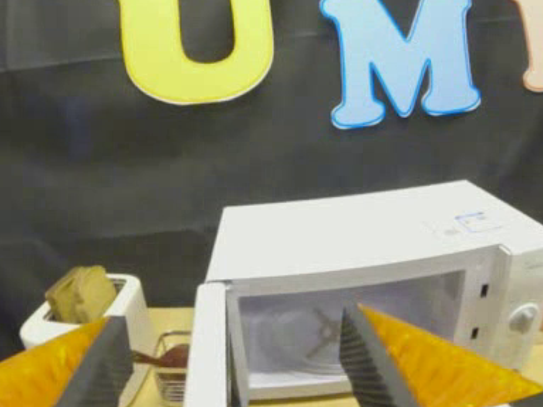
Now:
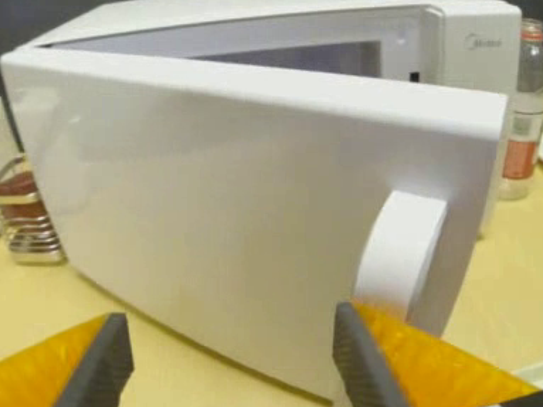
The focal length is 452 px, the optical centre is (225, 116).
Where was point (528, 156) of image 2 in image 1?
out of view
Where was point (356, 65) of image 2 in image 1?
[445, 282]
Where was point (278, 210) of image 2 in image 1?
hidden
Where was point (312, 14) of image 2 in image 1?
[425, 260]
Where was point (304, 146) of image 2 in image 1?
hidden
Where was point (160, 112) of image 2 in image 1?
hidden
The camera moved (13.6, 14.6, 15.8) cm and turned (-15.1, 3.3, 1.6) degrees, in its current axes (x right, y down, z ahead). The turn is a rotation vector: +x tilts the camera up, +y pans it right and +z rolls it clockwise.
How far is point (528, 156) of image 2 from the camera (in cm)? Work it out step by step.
Match in image 1: out of view, so can't triangulate
Depth ≈ 45.7 cm
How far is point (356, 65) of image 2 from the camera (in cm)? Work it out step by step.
Match in image 1: (445, 282)
Lens distortion: too large to triangulate
Depth ≈ 39.5 cm
